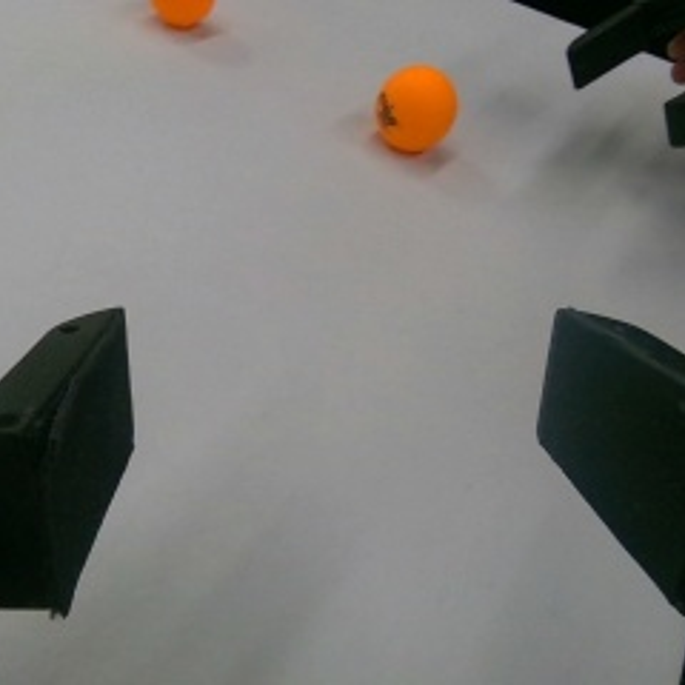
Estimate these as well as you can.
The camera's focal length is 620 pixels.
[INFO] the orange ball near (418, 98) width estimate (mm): 37
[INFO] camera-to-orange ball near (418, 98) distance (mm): 291
